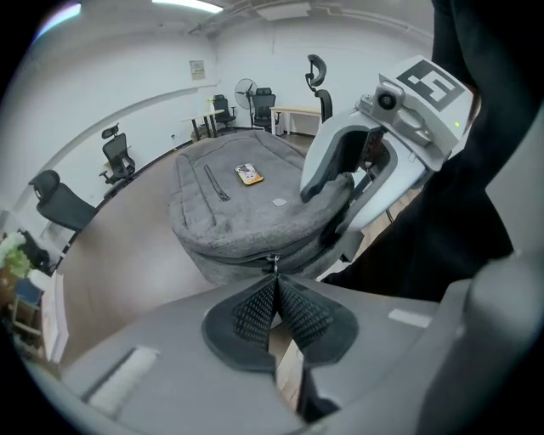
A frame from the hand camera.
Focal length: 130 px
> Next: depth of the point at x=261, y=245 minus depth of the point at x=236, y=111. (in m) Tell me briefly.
About -3.0 m.
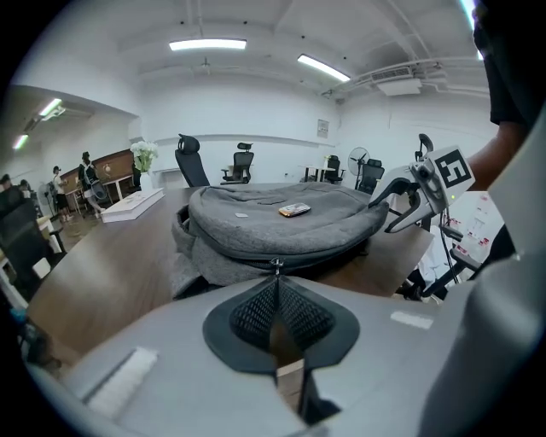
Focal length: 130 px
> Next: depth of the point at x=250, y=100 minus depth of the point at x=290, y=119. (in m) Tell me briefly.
About -0.6 m.
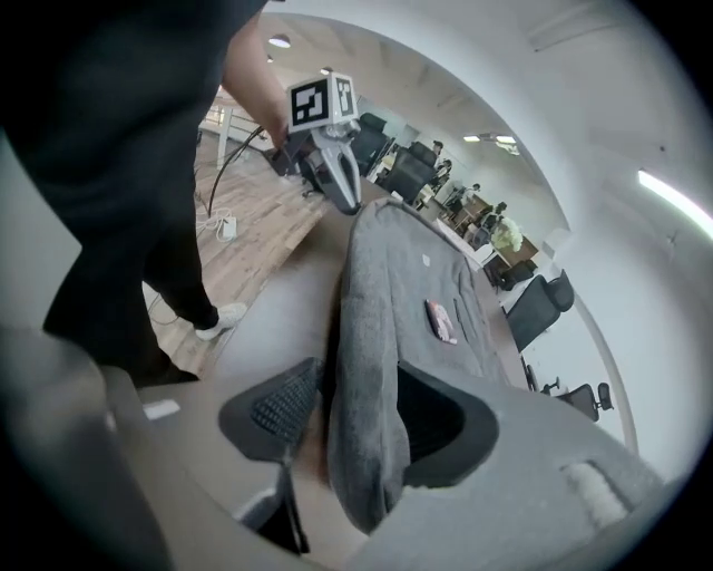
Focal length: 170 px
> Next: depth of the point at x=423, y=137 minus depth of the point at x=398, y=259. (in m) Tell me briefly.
About 3.9 m.
